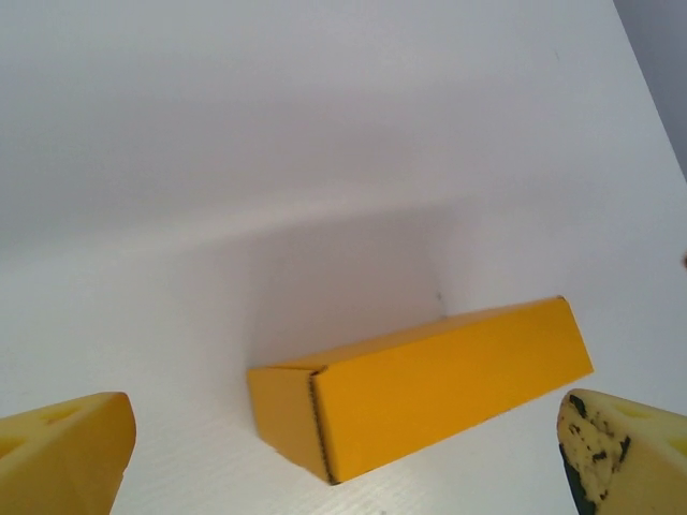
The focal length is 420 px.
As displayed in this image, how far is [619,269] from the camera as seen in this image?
41.9 centimetres

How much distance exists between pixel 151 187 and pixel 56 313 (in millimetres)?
84

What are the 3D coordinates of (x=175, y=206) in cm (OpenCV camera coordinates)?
(-9.7, -3.0, 24.8)

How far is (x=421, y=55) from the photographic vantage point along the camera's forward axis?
362 millimetres

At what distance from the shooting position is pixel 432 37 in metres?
0.373

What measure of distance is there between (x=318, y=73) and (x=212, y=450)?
0.261m

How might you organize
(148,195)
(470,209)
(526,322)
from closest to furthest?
1. (526,322)
2. (148,195)
3. (470,209)

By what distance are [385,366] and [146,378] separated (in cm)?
13.2

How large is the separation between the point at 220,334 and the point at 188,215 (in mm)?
73

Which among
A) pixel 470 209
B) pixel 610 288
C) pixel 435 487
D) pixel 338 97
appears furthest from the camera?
pixel 610 288

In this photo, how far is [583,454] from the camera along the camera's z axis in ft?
0.280

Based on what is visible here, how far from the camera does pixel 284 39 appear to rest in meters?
0.305

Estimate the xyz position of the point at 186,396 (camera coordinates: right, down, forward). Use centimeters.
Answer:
(-8.4, 7.6, 22.9)

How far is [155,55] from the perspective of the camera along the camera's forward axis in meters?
0.261

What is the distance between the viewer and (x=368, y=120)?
0.323 metres

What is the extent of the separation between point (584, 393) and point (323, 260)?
0.206m

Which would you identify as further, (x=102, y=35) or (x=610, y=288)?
(x=610, y=288)

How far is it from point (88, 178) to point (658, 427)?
261 mm

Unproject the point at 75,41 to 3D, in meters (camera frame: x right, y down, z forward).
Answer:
(-0.154, -0.126, 0.243)

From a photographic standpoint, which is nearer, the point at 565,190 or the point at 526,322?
the point at 526,322

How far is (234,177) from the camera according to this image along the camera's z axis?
26.7 centimetres

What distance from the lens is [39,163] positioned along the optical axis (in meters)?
0.222

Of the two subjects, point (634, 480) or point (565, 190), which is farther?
point (565, 190)
